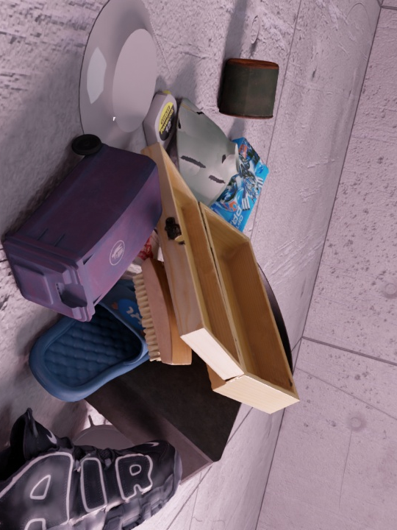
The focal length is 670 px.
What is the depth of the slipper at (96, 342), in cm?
74.0
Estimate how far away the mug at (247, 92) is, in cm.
104.8
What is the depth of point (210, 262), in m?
0.746
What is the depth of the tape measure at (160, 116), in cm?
83.7
